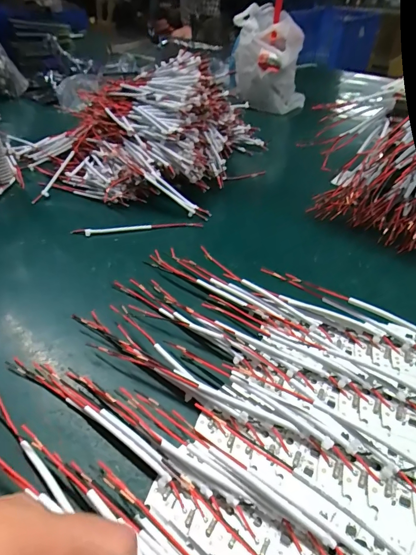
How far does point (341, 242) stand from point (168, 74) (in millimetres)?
316

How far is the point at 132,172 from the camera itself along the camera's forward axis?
45.0cm

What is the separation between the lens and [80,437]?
0.239 m

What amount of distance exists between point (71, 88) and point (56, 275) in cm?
60.8

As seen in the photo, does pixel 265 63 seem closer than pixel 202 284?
No

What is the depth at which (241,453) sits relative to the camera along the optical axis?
22.8cm

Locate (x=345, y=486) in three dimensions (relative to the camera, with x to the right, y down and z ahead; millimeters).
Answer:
(75, 115, 204)

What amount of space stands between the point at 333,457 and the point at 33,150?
1.892 feet

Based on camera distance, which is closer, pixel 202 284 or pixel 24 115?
pixel 202 284

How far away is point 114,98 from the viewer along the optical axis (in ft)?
1.656

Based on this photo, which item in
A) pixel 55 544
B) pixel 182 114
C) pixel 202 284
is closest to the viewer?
pixel 55 544

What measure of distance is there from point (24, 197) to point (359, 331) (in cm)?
44.4

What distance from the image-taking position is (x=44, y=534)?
13.0 centimetres

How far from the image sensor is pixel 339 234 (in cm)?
43.5

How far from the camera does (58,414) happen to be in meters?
0.251

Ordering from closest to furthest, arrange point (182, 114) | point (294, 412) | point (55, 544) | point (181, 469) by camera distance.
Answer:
point (55, 544) < point (181, 469) < point (294, 412) < point (182, 114)

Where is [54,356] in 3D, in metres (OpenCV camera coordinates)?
(-0.125, 0.064, 0.298)

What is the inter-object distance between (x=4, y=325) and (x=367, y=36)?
105.25 inches

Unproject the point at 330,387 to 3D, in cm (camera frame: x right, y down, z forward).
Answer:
(8.5, 7.6, 25.6)

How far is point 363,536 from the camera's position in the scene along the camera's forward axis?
0.596 ft

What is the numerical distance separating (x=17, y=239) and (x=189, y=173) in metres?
0.215

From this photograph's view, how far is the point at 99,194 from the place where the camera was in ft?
1.591

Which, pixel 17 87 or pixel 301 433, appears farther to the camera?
pixel 17 87
